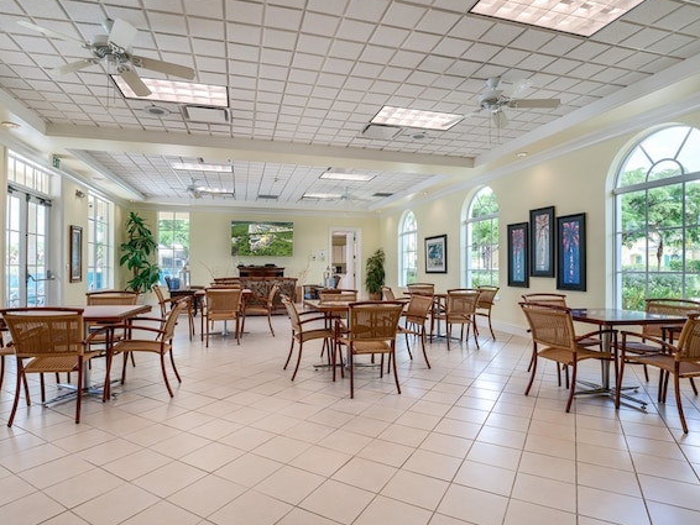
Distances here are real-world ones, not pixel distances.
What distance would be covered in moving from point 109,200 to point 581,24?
10085mm

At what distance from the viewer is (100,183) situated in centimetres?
860

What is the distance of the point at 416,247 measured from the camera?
10.9 m

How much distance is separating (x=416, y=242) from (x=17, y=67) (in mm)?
8772

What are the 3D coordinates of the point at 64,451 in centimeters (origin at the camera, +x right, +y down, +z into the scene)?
(-177, 117, 244)

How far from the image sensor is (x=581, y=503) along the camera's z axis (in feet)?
6.42

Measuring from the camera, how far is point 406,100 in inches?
187

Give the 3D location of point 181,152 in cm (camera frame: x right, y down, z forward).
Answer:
(-263, -171, 623)

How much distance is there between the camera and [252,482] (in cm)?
212

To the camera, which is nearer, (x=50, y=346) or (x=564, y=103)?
(x=50, y=346)

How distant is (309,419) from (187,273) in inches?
258

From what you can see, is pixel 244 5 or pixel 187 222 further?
pixel 187 222

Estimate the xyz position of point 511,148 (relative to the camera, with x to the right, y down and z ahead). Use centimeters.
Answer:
(248, -174, 623)

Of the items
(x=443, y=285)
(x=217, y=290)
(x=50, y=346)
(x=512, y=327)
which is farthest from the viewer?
(x=443, y=285)

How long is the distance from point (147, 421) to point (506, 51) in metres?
4.33

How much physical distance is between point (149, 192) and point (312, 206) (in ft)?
14.9

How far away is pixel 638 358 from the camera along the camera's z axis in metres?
3.23

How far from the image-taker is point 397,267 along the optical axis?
1209 cm

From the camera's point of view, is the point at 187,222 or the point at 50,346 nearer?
the point at 50,346

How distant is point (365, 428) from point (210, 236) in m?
10.2

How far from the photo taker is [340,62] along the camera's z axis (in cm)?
386

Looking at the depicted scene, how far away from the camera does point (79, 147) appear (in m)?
5.90

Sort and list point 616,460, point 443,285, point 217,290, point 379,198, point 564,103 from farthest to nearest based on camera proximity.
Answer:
point 379,198, point 443,285, point 217,290, point 564,103, point 616,460
